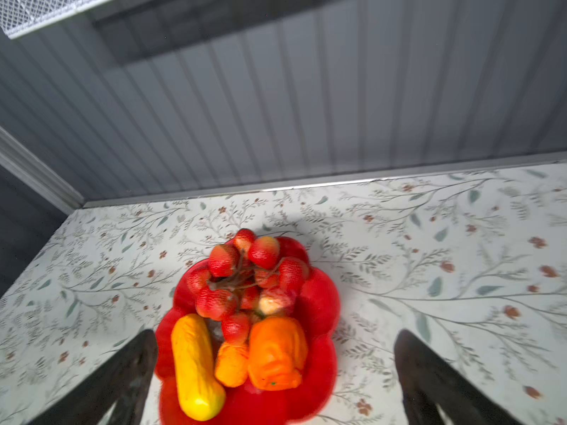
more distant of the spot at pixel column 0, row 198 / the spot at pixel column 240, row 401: the spot at pixel column 0, row 198
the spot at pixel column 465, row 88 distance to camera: 36.6 cm
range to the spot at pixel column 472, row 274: 32.3 cm
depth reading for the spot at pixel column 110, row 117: 48.6 cm
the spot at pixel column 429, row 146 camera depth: 44.7 cm
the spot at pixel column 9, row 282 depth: 57.5 cm
